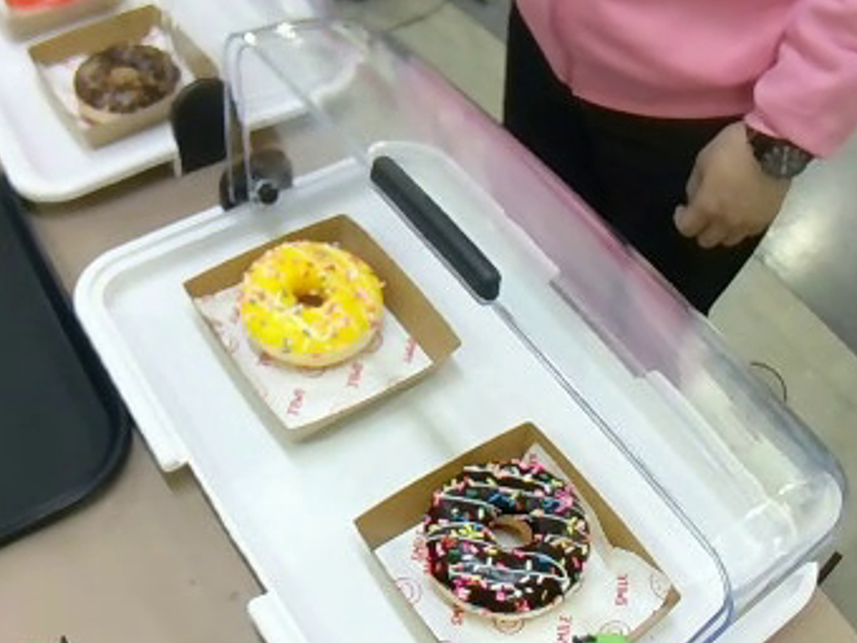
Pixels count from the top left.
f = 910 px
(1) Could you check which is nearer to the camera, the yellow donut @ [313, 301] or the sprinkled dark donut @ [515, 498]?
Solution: The sprinkled dark donut.
